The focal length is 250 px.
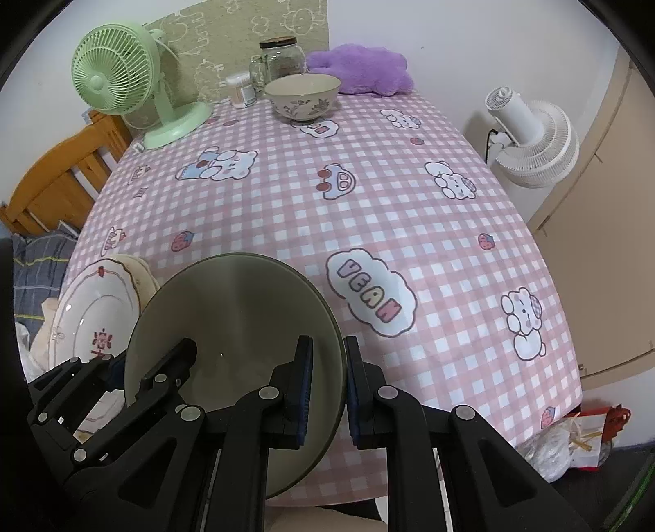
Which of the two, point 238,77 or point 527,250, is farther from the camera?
point 238,77

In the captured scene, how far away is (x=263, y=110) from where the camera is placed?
0.402 m

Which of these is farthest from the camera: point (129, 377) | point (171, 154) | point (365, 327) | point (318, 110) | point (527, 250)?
point (171, 154)

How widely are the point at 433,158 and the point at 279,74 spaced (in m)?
0.338

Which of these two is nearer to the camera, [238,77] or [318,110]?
[318,110]

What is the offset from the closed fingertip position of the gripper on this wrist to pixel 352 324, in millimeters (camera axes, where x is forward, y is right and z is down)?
(83, 22, 1)

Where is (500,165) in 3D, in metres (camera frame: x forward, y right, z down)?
(0.513, 0.479, -0.313)

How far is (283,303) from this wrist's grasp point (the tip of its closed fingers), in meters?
0.034

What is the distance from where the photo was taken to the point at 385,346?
203 mm

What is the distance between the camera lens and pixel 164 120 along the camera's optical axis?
37.9cm

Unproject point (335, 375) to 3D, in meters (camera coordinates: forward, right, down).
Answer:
(0.100, 0.004, 0.039)

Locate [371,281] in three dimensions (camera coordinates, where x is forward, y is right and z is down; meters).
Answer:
(0.230, 0.043, 0.001)

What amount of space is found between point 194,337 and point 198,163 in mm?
311

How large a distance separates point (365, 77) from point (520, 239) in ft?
1.380

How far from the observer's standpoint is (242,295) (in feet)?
0.463

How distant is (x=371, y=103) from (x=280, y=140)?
219 millimetres

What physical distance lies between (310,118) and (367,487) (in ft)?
1.549

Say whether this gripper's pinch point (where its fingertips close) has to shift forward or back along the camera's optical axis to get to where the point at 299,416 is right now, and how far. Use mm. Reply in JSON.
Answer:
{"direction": "back", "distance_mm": 59}

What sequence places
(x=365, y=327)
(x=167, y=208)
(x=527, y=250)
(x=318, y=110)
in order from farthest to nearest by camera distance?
(x=318, y=110) → (x=167, y=208) → (x=527, y=250) → (x=365, y=327)

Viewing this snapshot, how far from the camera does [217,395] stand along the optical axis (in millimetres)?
147

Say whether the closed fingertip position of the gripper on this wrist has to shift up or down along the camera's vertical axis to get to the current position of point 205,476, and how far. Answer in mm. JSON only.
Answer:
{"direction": "down", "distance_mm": 24}

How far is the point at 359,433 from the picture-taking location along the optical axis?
65mm

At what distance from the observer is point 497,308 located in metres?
0.212

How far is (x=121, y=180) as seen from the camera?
0.343 meters

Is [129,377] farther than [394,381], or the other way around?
[394,381]

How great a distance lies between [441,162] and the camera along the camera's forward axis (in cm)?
31.3

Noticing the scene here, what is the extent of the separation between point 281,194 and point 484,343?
0.273 m
